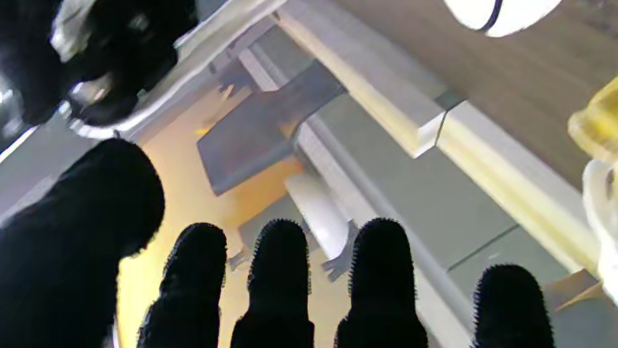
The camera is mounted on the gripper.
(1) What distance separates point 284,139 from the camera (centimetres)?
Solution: I'd say 69.1 centimetres.
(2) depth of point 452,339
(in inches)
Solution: Maybe 18.1 inches.
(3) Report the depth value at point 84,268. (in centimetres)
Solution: Roughly 6.3 centimetres from the viewpoint.
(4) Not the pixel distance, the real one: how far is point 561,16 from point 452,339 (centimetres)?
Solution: Just about 30.7 centimetres.
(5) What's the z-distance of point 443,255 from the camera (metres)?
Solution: I'd estimate 0.501 metres.
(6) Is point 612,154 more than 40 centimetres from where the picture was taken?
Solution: no
